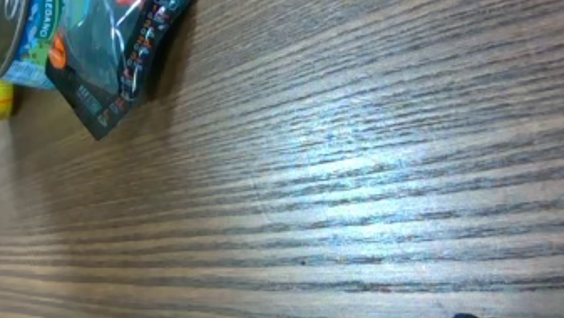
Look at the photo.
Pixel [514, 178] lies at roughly 4.3in from the camera.
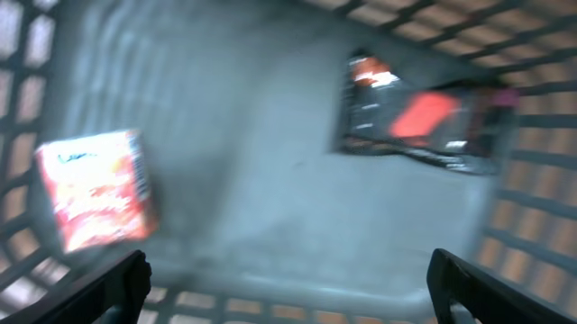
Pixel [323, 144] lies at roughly 9.3in from the camera.
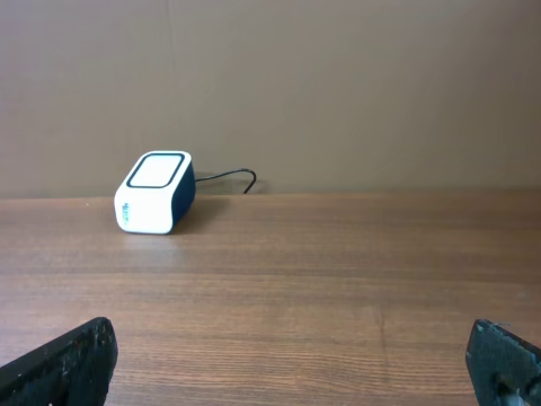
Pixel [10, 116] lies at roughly 25.9in from the camera.
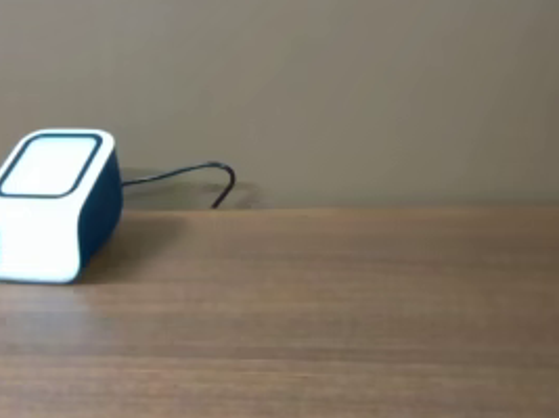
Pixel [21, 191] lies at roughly 21.0in from the camera.
